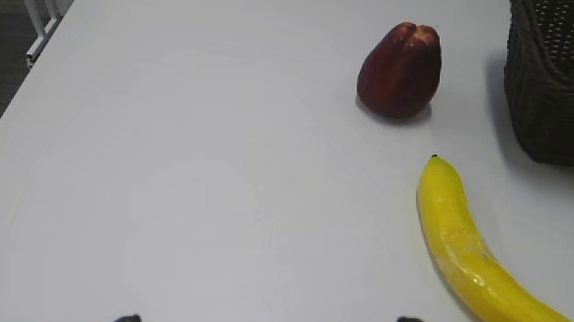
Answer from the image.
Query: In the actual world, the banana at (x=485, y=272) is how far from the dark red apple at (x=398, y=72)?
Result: ~19.8 cm.
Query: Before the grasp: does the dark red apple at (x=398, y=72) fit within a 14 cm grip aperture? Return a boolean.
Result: True
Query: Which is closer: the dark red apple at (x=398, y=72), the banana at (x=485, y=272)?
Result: The banana.
